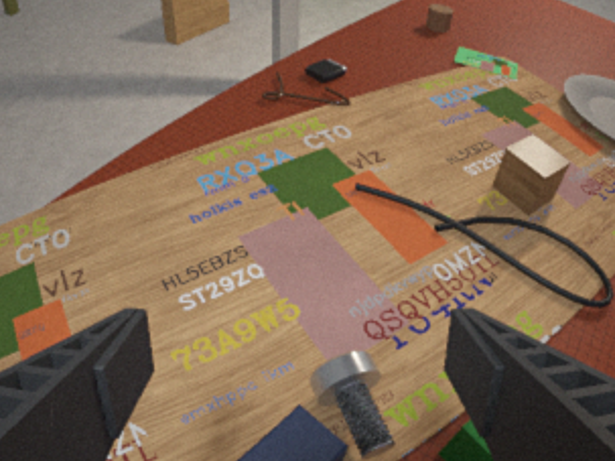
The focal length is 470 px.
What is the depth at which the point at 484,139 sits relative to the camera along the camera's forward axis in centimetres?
44.5

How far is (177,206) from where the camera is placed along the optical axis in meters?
0.366

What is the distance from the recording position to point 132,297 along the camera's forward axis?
0.305 m

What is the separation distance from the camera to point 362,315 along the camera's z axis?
11.89 inches

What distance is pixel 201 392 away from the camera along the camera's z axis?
261mm

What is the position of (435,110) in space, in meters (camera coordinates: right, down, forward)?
(0.137, -0.127, 0.477)

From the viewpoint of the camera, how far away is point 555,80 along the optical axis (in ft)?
1.840

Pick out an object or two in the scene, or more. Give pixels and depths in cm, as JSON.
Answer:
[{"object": "card", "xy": [486, 61], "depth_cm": 57.1}, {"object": "bolt", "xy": [354, 399], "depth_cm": 23.4}, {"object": "plug", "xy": [325, 70], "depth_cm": 51.1}]

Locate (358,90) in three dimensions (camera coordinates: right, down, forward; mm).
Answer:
(56, -155, 504)

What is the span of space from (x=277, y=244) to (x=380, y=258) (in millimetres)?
76

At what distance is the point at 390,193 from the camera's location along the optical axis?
1.229 ft

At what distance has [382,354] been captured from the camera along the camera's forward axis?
0.282 meters
